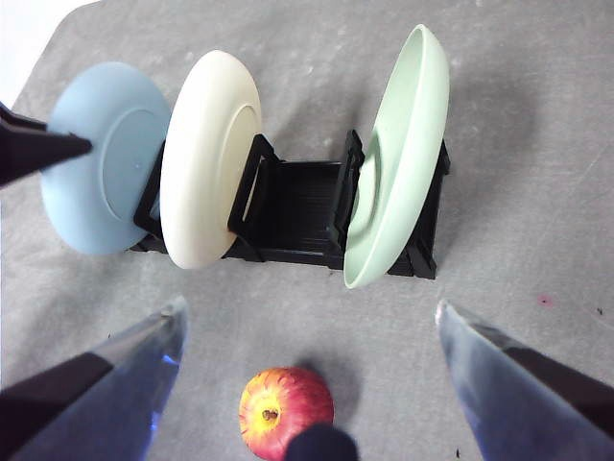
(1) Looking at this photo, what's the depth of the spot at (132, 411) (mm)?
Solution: That's 99mm.
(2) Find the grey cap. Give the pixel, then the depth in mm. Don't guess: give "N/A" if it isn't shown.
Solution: N/A
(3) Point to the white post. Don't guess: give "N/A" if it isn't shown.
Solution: N/A
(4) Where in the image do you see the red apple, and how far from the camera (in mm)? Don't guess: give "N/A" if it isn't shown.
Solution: (285, 411), 321mm
